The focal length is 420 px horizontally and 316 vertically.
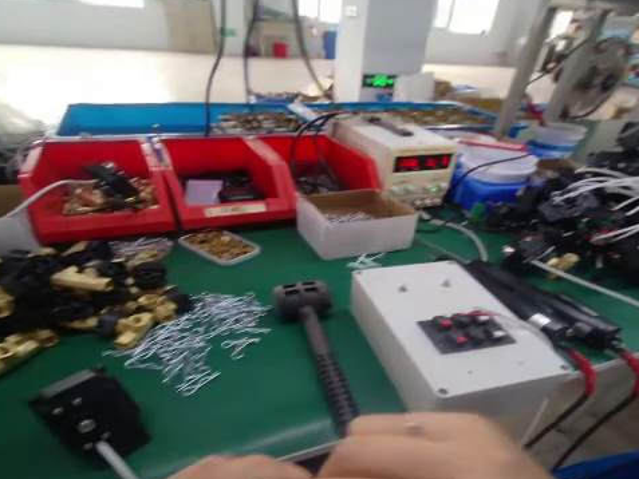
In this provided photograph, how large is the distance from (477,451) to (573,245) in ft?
1.87

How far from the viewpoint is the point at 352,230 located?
0.56m

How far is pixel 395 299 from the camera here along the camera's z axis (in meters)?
0.39

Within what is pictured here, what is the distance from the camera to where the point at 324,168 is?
2.617 ft

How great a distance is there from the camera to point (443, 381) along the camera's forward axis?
290 millimetres

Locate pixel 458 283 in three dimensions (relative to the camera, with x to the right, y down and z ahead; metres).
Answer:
(0.142, 0.061, 0.415)

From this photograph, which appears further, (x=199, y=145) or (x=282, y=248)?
(x=199, y=145)

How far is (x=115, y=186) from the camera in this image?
2.166 feet

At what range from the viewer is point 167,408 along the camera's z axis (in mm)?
342

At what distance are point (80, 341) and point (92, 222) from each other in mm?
243

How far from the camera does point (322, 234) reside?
558mm

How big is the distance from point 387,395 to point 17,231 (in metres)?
0.50

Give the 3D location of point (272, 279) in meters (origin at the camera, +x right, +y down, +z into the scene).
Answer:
(-0.057, 0.069, 0.534)

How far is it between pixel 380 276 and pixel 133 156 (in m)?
0.55

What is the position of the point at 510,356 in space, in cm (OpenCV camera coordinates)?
(15.5, 12.6, 31.7)

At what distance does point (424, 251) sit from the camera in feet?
1.95

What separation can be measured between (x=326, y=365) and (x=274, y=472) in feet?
0.75

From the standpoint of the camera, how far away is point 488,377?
0.29 metres

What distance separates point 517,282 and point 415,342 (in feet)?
0.78
